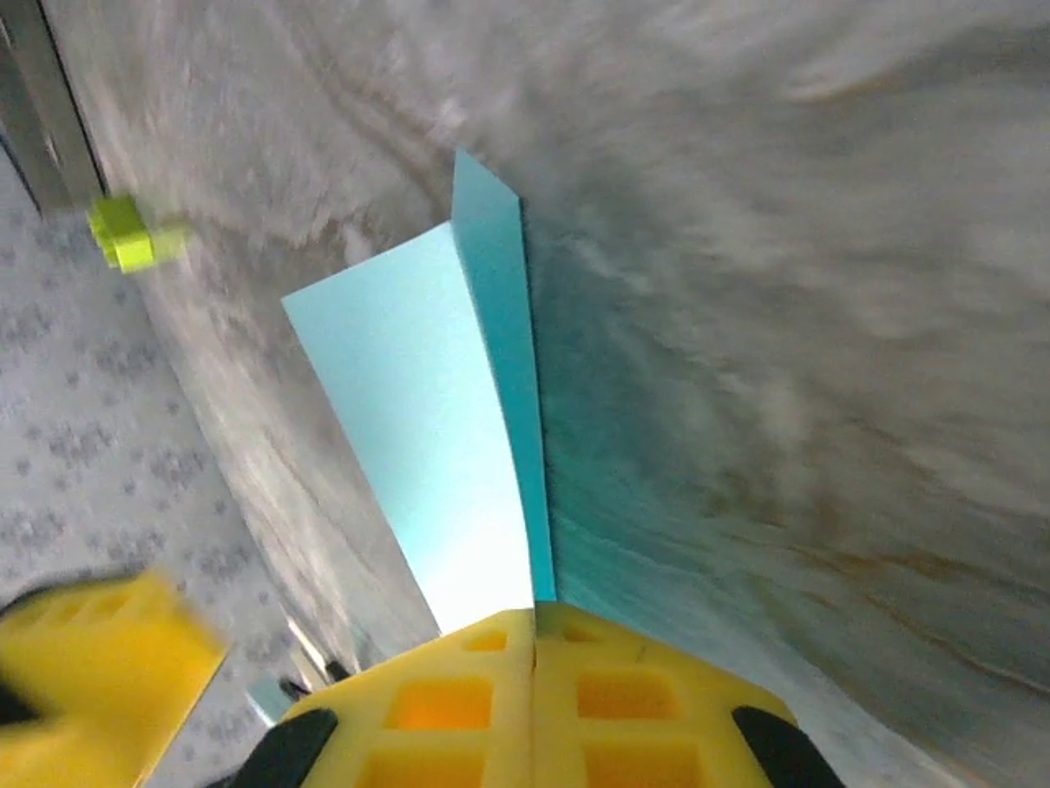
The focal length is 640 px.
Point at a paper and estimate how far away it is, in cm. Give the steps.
Position in the image: (419, 412)
Endpoints: (398, 247), (552, 568)
Size in pixels = sqrt((552 - 398)^2 + (568 - 247)^2) = 356 px
True size: about 6.9 cm
Depth = focal length * true size / size in pixels = 640 * 6.9 / 356 = 12.4 cm
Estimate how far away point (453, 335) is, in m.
0.114
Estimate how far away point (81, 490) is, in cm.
59.3
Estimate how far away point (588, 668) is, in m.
0.072
